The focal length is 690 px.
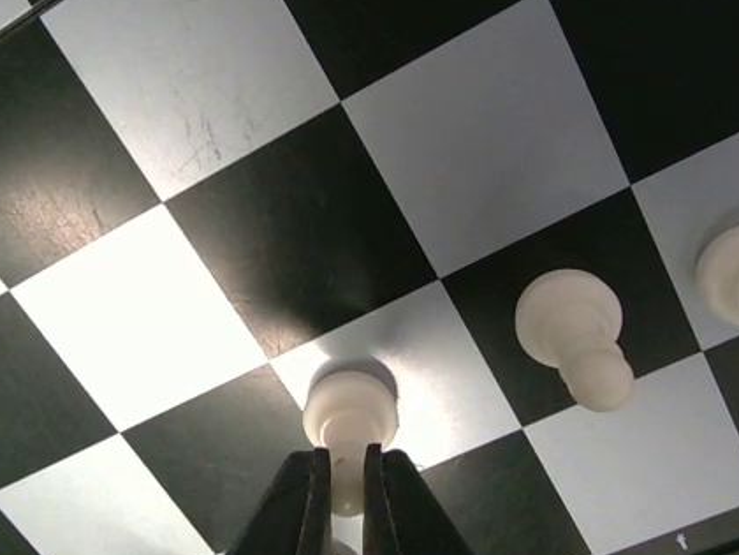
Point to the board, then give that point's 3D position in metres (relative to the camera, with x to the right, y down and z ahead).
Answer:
(215, 81), at (-0.022, -0.028, 0.097)

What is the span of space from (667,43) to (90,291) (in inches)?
3.72

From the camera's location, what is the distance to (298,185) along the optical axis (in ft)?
0.337

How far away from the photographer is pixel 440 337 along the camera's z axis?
0.113 m

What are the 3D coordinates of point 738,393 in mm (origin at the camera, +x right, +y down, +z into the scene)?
(61, 19, 117)

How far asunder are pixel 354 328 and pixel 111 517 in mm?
61

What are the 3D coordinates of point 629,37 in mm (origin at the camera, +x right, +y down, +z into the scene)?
(36, -33, 94)

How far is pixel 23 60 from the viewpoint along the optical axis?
0.313 ft

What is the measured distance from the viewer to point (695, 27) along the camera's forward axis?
0.308 ft

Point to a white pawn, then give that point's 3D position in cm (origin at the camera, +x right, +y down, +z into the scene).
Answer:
[351, 406], at (-0.3, 2.0, 10.8)

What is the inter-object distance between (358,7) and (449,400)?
6.5 centimetres

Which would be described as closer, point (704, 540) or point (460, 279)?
point (460, 279)

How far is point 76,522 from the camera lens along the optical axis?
0.130m

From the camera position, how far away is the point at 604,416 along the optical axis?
11.9 cm

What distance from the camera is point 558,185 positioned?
0.336 feet

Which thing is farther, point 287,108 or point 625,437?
point 625,437

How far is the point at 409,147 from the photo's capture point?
0.329ft
